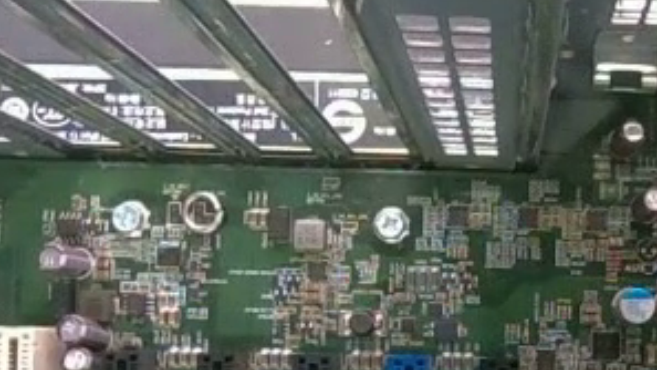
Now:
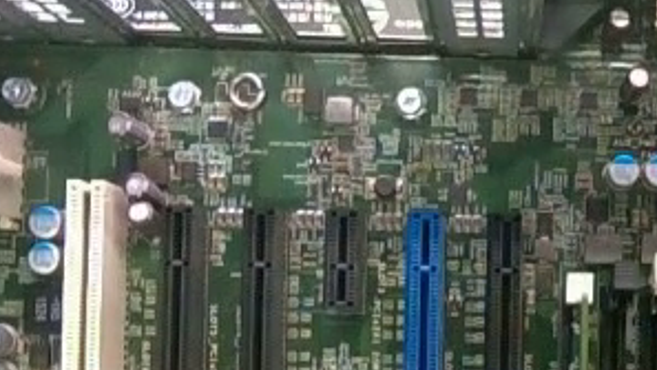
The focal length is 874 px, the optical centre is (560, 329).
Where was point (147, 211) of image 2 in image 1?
[85, 359]
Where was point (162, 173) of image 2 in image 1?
[105, 308]
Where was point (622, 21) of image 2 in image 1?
[636, 134]
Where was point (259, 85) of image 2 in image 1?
[217, 205]
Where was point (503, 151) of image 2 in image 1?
[497, 279]
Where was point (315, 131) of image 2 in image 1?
[281, 257]
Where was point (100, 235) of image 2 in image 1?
out of view
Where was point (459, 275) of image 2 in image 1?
out of view
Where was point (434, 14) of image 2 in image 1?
[416, 139]
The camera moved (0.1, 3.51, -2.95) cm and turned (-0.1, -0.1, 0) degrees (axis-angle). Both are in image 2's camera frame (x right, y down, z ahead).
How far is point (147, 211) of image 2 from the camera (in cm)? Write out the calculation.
In image 1: (85, 359)
Lens distortion: small
Corrected for the turn = (85, 359) rotated by (0.1, 0.1, 0) degrees = (87, 357)
Parallax in y = 357 − 211 = 146 px
Pixels from centre = 357 − 329 = 28 px
Depth = (focal length × move down − pixels from centre × move ahead) ÷ parallax = (874 × 3.51 − 28 × (-2.95)) ÷ 146 = (3067.74 − (-82.6)) ÷ 146 = 3150.34 ÷ 146 = 21.6 cm
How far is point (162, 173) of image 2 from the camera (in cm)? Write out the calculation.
In image 1: (105, 308)
Lens distortion: small
Corrected for the turn = (105, 308) rotated by (0.1, 0.1, 0) degrees = (107, 306)
Parallax in y = 306 − 173 = 133 px
Pixels from centre = 306 − 329 = -23 px
Depth = (focal length × move down − pixels from centre × move ahead) ÷ parallax = (874 × 3.51 − (-23) × (-2.95)) ÷ 133 = (3067.74 − 67.85) ÷ 133 = 2999.89 ÷ 133 = 22.6 cm
